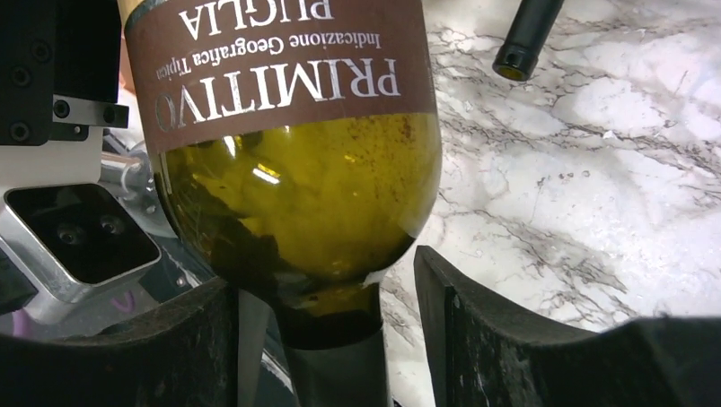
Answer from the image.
the spot at (x=65, y=213) camera range = 0.133 m.
the spot at (x=398, y=272) camera range = 0.387 m.
the spot at (x=571, y=200) camera range = 0.334 m.
